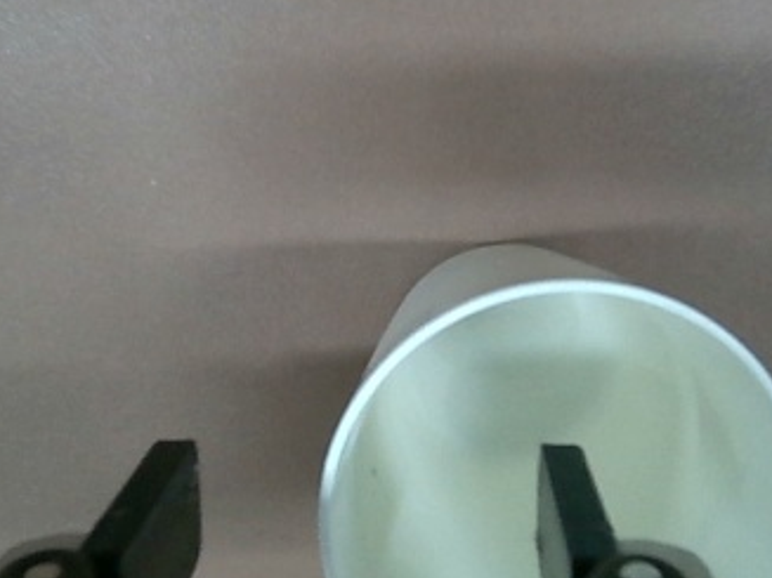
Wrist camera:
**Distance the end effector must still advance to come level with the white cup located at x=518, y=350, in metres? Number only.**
0.058

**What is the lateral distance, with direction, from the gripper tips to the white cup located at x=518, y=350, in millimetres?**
33 to the right

